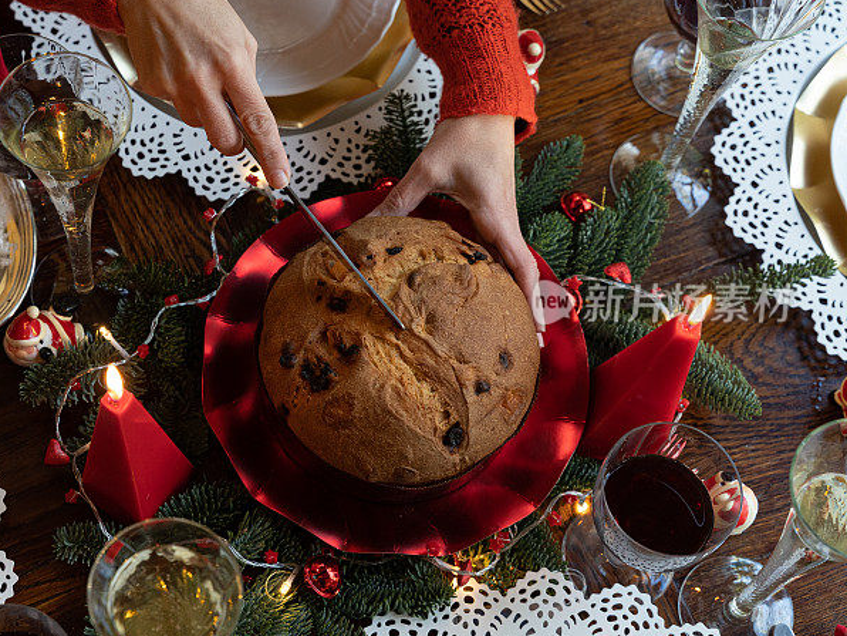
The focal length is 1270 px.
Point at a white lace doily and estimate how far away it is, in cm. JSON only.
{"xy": [193, 147], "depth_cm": 114.5}
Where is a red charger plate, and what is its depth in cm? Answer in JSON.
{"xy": [351, 495], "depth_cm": 97.0}
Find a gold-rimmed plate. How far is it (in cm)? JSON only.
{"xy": [319, 97], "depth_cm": 115.2}
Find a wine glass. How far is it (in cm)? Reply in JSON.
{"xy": [738, 29], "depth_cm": 99.7}
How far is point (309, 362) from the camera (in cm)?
94.5
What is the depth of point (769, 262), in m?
1.117
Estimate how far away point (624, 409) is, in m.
0.996
